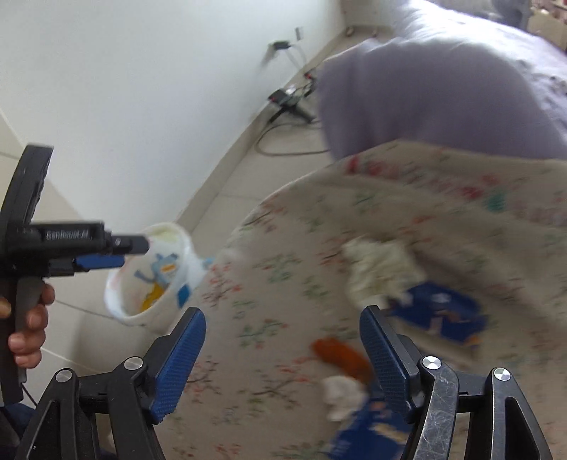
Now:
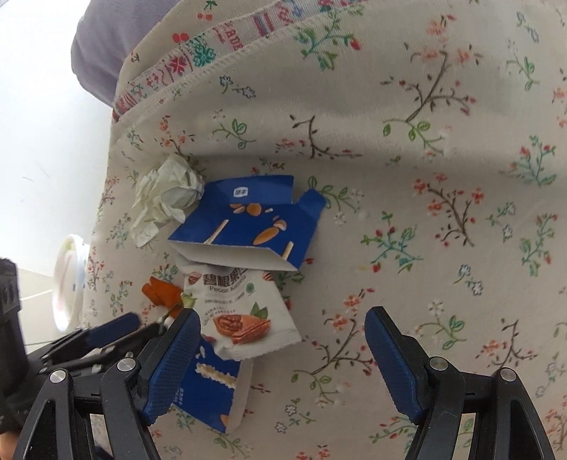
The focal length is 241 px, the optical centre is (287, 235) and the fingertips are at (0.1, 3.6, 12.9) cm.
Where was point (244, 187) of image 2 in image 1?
[448, 295]
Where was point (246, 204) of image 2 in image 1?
[448, 309]
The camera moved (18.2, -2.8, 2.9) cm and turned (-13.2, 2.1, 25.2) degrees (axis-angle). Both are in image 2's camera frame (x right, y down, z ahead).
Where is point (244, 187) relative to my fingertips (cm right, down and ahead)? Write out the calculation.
Same point in image 1: (448, 295)
Lens distortion: too large to triangulate
Depth ~ 18.1 cm
Right of the camera = (x - centre x) * depth / focal length = (244 - 287) * 18.1 / 241 = -3.2 cm
Down from the camera = (y - centre y) * depth / focal length = (187 - 235) * 18.1 / 241 = -3.6 cm
Offset = (right, down, depth) - fingertips = (-3.2, -3.6, 18.1) - (0.1, 3.6, 12.9) = (-3.3, -7.2, 5.2) cm
Would closing now pinch that exact spot? no
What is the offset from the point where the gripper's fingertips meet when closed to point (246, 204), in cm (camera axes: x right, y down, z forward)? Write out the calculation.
Same point in image 1: (448, 309)
Lens distortion: too large to triangulate
Depth ~ 17.7 cm
Right of the camera = (x - centre x) * depth / focal length = (246 - 287) * 17.7 / 241 = -3.0 cm
Down from the camera = (y - centre y) * depth / focal length = (204 - 235) * 17.7 / 241 = -2.3 cm
Offset = (right, down, depth) - fingertips = (-3.0, -2.3, 17.7) - (0.1, 3.6, 12.9) = (-3.1, -5.9, 4.8) cm
Would closing now pinch that exact spot? no
